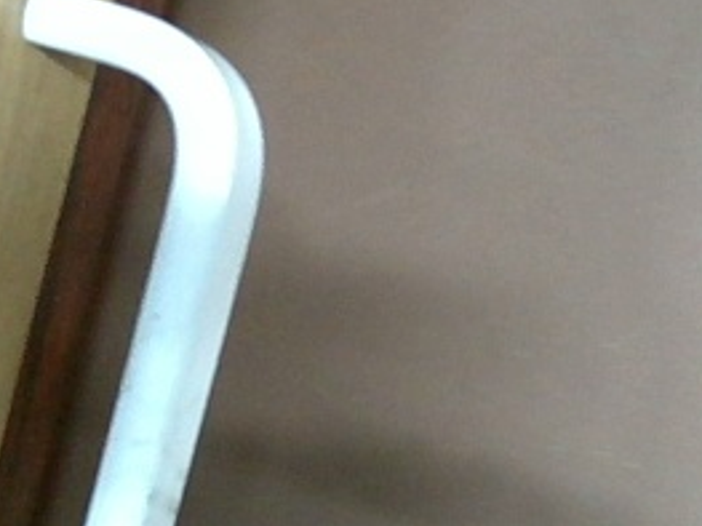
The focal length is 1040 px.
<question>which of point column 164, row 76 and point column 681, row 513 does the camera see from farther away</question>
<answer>Point column 681, row 513.</answer>
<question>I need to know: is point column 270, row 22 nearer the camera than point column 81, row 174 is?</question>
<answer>No.</answer>
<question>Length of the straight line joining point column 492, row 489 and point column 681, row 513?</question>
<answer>4.8 centimeters.</answer>
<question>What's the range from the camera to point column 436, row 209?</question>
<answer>27.2 centimeters.</answer>
